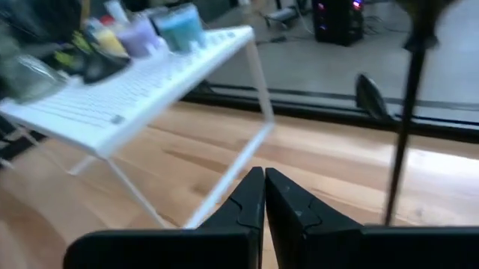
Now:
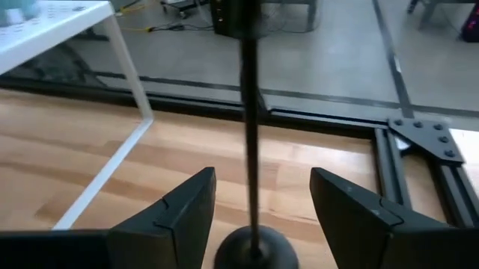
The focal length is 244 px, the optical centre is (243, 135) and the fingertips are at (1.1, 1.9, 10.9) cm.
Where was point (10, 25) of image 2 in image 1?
[190, 51]
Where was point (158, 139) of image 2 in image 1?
[279, 139]
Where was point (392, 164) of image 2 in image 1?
out of view
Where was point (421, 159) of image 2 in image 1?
out of view
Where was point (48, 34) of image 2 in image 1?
[216, 56]
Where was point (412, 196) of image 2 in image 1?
out of view
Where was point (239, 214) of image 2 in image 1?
[366, 214]
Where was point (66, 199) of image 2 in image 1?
[209, 181]
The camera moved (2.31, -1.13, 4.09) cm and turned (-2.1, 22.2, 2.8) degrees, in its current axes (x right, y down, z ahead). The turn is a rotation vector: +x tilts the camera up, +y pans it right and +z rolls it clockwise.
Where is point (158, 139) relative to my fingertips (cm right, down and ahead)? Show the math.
Match in image 1: (279, 139)
Lens distortion: small
Without the rotation = (279, 139) rotated by (2.1, -22.2, -2.8) degrees = (183, 131)
Disparity in x = 183 - 158 = 25 px
Pixels from centre = 183 - 243 = -60 px
Depth = (focal length * move right - pixels from centre * move ahead) / disparity = (244 * 2.31 - (-60) * 4.09) / 25 = (563.64 - (-245.4)) / 25 = 809.04 / 25 = 32.4 cm
Right of the camera = (x - centre x) * depth / focal length = (158 - 243) * 32.4 / 244 = -11.3 cm
Down from the camera = (y - centre y) * depth / focal length = (139 - 135) * 32.4 / 244 = 0.5 cm
Offset = (right, down, depth) - fingertips = (-11.3, 0.5, 32.4) - (1.1, 1.9, 10.9) = (-12.4, -1.4, 21.5) cm
Is that point where the fingertips would close? no
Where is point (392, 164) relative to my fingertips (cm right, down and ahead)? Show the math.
Match in image 1: out of view, so can't triangulate
Estimated depth: about 24.0 cm
Right of the camera: about 14.8 cm
Down from the camera: about 2.9 cm
Offset = (right, down, depth) - fingertips = (14.8, 2.9, 24.0) - (1.1, 1.9, 10.9) = (13.7, 1.0, 13.1) cm
Is that point where the fingertips would close? no
